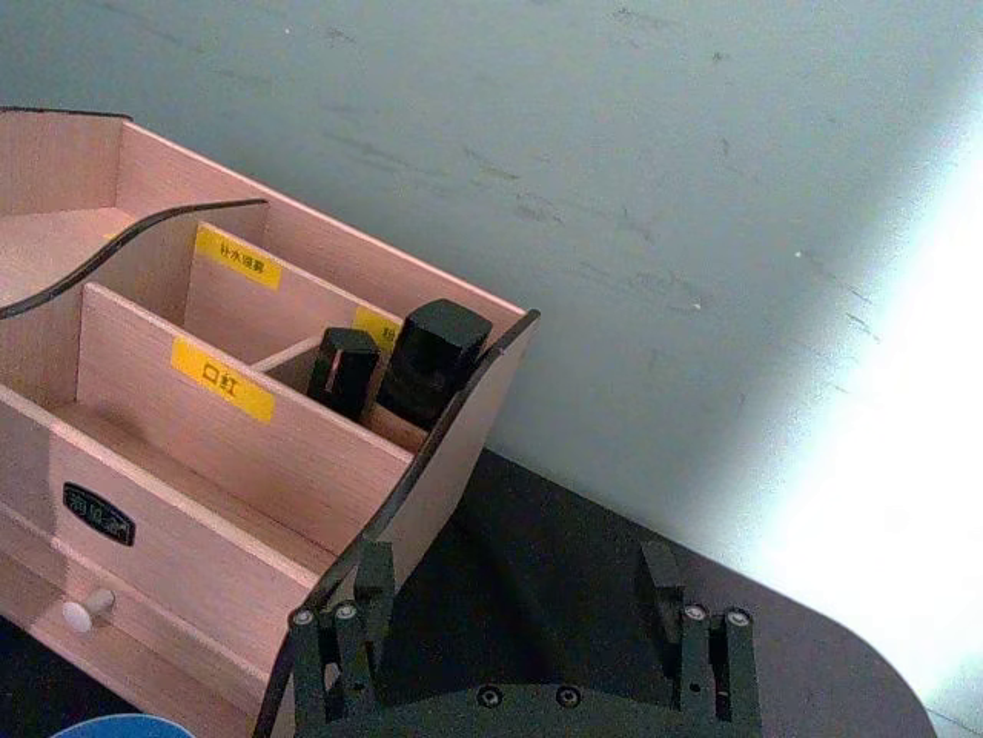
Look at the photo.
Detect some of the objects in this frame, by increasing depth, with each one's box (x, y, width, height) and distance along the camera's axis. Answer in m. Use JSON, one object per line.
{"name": "wooden storage box", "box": [0, 109, 538, 629], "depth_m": 0.191}
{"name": "black bottle", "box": [367, 298, 126, 152], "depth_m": 0.227}

